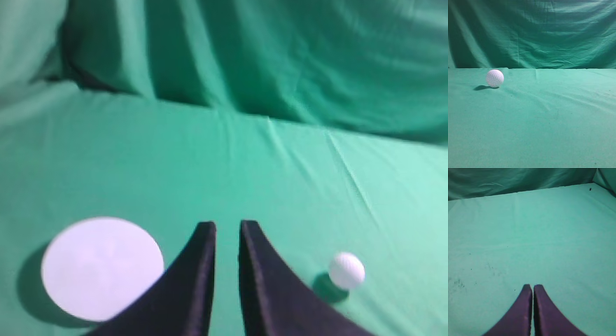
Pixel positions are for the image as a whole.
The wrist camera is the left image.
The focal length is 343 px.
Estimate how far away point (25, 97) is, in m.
0.57
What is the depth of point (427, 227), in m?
0.53
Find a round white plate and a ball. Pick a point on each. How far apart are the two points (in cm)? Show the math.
Round white plate: pixel (102, 267), depth ≈ 35.0 cm
Ball: pixel (347, 269), depth ≈ 38.4 cm
Offset in the image plane ≈ 26.0 cm
Depth offset = 38.4 - 35.0 = 3.4 cm
Distance = √(offset in the image plane² + depth offset²) = √(26.0² + 3.4²) = 26.2 cm
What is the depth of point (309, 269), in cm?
41.6
